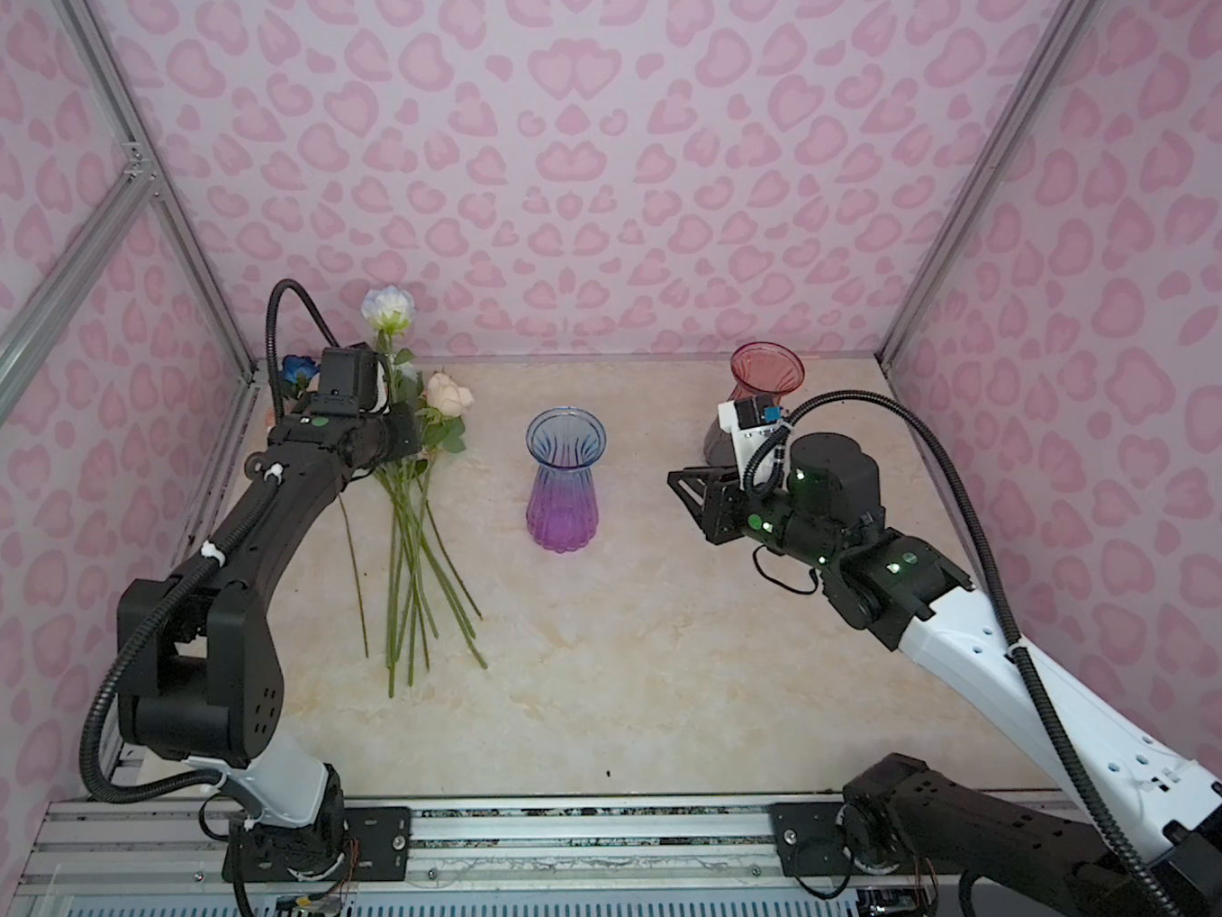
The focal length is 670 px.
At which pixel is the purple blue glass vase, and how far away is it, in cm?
(565, 444), 89.5 cm
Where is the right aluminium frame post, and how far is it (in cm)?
(1016, 146), 92.4 cm
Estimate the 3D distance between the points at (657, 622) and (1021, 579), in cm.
52.3
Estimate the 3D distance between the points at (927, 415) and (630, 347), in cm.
52.3
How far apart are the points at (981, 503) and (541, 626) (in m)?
0.692
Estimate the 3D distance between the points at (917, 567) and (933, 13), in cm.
71.0
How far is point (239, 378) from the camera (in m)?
1.267
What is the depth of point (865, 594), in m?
0.538
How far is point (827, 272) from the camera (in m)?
1.128
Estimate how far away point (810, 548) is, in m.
0.605
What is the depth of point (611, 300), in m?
1.171
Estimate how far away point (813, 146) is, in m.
0.965
